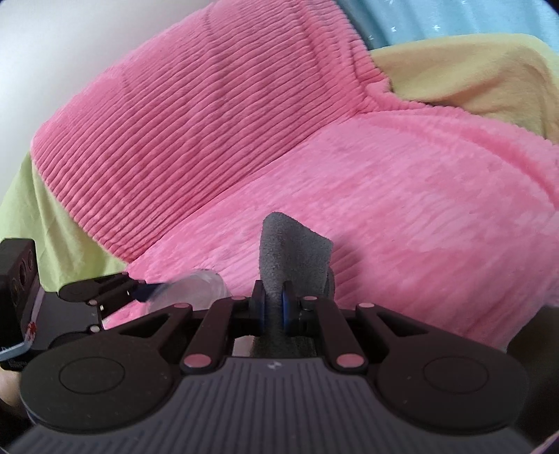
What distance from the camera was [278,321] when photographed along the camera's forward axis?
0.355 ft

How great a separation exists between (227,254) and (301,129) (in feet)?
1.045

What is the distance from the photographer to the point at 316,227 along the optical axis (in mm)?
321

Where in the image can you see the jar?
[196, 286]

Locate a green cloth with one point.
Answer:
[42,217]

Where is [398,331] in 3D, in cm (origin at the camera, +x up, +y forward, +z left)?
(-3.3, 7.3, -3.9)

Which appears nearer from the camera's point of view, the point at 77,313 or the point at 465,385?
the point at 465,385

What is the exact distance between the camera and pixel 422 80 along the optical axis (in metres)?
0.350

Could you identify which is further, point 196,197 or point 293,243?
point 196,197

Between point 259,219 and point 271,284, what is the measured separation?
28.4cm

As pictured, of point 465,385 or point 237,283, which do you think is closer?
point 465,385

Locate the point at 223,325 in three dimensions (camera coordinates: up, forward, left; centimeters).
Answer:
(-3.0, 7.5, 1.7)

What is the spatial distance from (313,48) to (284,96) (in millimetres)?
127

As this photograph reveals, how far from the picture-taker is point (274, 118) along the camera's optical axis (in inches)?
20.10

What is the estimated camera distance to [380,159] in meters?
0.352

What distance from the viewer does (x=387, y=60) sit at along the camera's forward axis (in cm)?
38.6

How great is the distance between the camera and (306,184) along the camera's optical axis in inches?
16.33

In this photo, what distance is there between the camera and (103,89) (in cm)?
41.9

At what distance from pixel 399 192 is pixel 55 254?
2.576 ft
